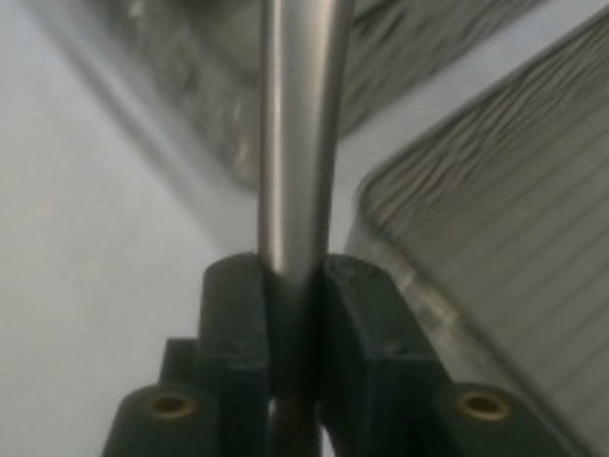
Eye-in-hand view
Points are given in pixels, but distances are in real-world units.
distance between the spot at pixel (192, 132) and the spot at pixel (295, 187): 184 mm
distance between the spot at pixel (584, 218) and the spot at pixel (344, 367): 209 mm
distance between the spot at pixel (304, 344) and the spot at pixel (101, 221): 174 mm
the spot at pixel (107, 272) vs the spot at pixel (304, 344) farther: The spot at pixel (107, 272)
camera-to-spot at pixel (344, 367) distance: 80 mm
